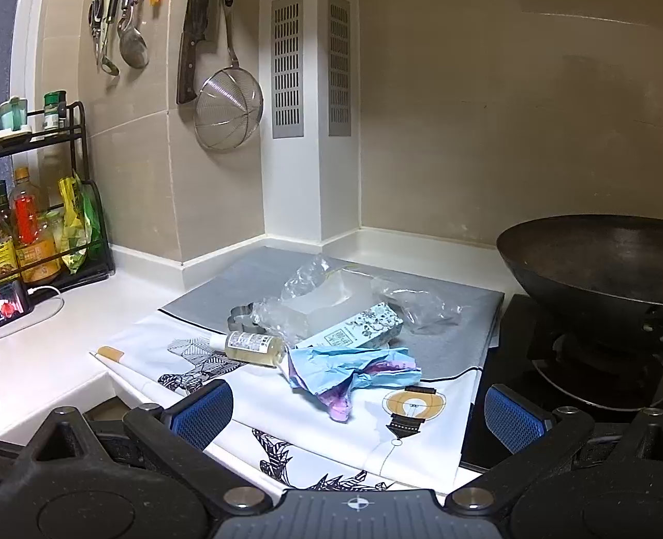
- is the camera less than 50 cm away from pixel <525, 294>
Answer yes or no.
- No.
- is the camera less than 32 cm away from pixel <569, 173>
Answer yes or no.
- No.
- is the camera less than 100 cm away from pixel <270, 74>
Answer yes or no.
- Yes.
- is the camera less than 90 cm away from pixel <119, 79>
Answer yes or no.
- Yes.
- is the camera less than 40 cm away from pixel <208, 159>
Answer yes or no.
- No.
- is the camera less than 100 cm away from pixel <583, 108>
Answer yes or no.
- Yes.
